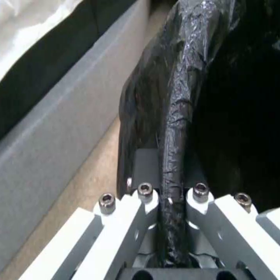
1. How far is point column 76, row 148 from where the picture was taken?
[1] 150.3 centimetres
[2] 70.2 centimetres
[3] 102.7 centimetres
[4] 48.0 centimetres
[4] 48.0 centimetres
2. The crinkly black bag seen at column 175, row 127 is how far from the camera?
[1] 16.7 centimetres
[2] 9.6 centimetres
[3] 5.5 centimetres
[2] 9.6 centimetres
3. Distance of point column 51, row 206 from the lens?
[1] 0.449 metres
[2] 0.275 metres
[1] 0.449 metres
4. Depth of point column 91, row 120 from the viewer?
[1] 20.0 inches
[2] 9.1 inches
[1] 20.0 inches
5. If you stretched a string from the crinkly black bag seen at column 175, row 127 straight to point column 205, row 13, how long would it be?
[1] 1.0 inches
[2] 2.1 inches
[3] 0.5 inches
[2] 2.1 inches
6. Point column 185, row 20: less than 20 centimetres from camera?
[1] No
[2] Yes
[2] Yes
